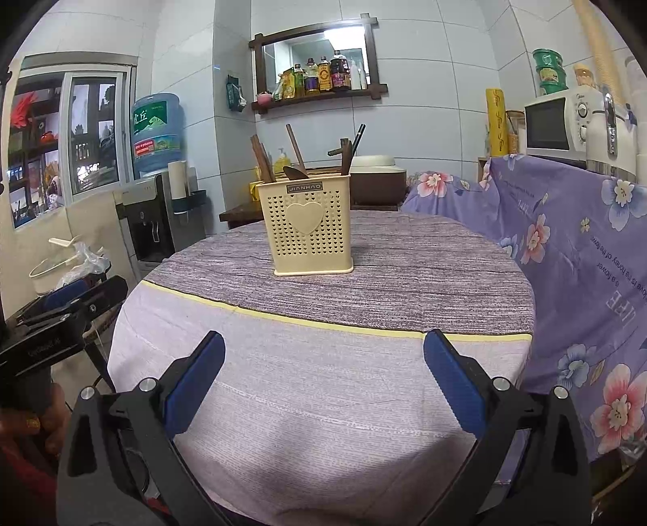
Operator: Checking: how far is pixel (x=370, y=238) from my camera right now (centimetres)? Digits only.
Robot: 54.3
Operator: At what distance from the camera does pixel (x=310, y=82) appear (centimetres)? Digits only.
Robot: 107.3
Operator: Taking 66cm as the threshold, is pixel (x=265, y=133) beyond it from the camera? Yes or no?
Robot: yes
